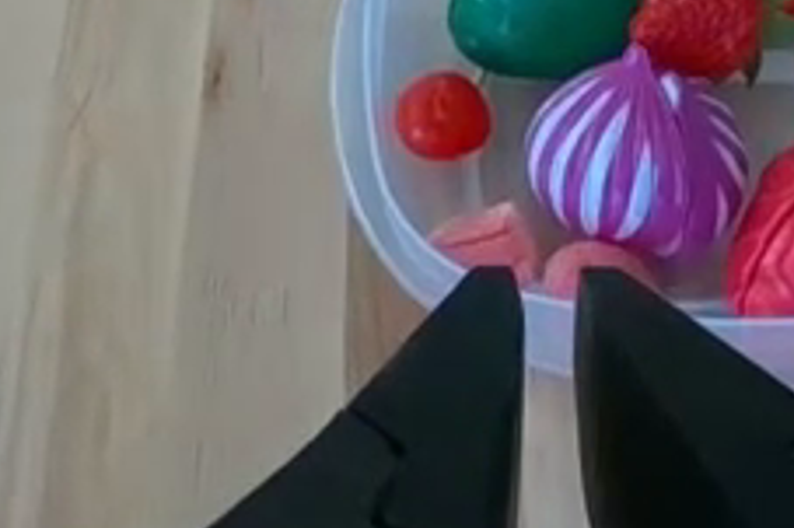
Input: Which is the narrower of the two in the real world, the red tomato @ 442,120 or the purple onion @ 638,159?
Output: The red tomato
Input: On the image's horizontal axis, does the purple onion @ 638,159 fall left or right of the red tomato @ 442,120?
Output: Right
